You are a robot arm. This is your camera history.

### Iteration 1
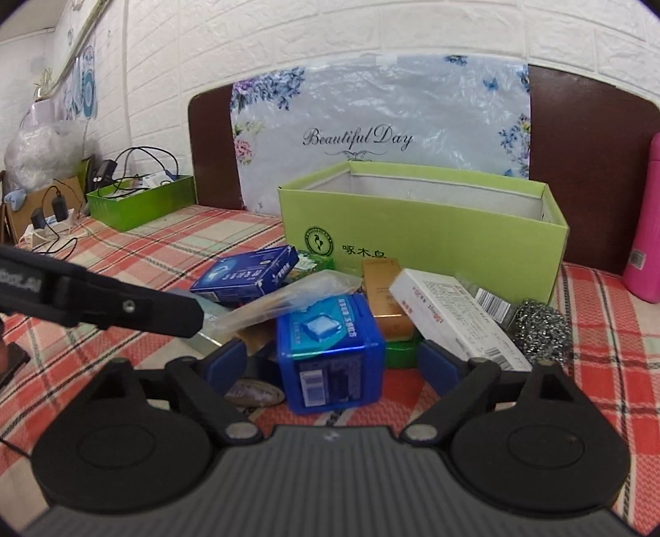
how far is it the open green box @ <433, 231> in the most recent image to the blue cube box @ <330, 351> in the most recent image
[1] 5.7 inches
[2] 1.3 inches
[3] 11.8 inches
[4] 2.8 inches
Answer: 1
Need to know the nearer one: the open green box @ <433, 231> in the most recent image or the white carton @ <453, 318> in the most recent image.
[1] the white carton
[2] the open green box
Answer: 1

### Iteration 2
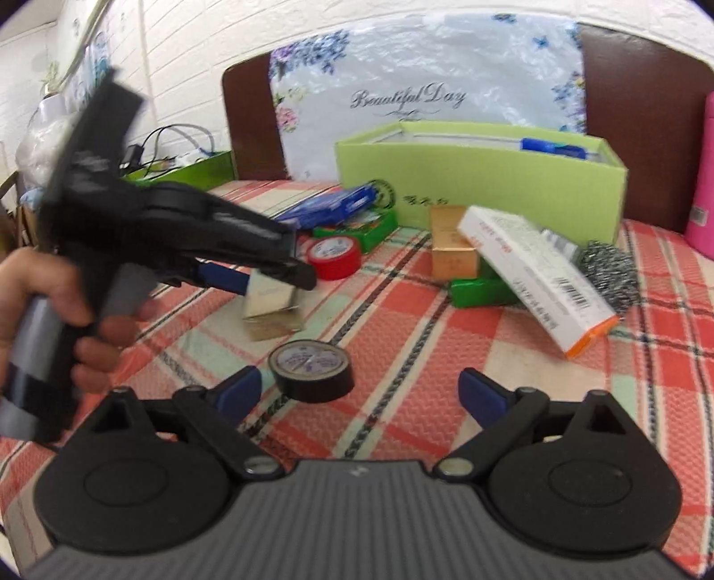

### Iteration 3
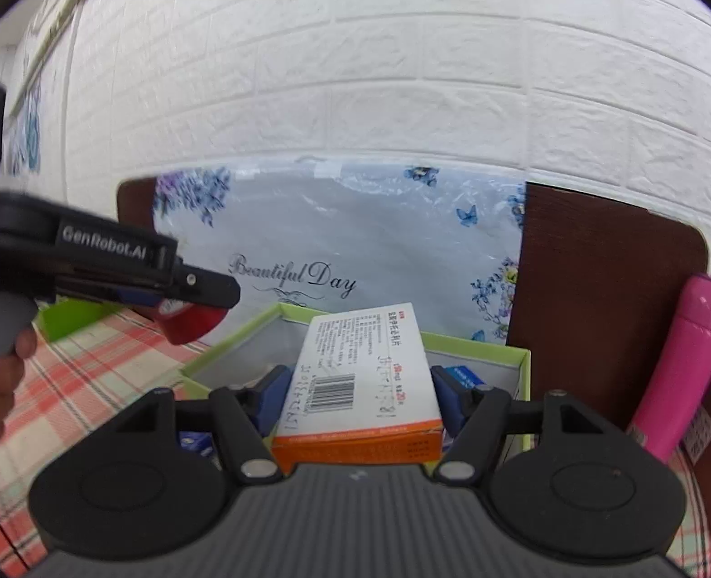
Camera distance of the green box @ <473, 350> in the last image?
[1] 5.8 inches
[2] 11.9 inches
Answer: 2
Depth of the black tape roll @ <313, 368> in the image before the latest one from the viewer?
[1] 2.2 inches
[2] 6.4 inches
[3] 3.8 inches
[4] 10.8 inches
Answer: 2
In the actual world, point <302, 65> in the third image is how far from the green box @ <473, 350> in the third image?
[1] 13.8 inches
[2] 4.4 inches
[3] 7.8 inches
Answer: 1
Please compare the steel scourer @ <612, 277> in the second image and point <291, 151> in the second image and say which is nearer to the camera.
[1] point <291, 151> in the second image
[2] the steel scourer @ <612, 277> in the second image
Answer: 2
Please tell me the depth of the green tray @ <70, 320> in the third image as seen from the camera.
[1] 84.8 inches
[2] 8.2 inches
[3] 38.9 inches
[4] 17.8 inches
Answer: 4
